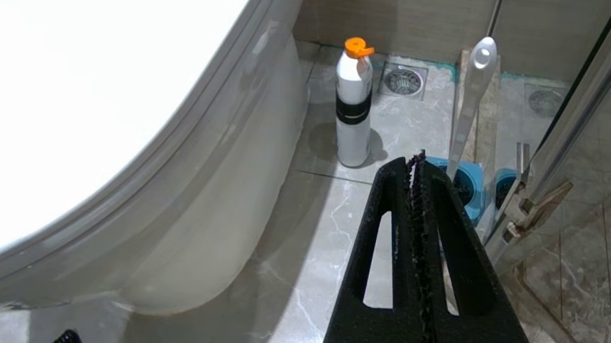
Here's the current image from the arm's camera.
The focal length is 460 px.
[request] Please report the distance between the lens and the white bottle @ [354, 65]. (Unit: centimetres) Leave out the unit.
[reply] 63.0
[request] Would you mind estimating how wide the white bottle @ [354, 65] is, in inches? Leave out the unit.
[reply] 2.0
